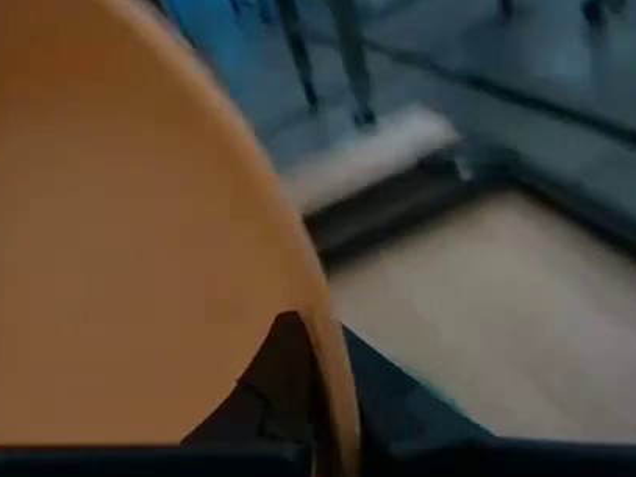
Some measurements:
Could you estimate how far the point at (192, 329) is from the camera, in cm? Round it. 12 cm
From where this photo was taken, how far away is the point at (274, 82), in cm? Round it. 278 cm
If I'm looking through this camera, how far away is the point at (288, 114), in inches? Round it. 95 in
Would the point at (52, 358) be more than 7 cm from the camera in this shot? Yes
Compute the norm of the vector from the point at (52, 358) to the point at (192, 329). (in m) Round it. 0.05 m
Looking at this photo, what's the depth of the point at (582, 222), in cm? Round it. 38 cm
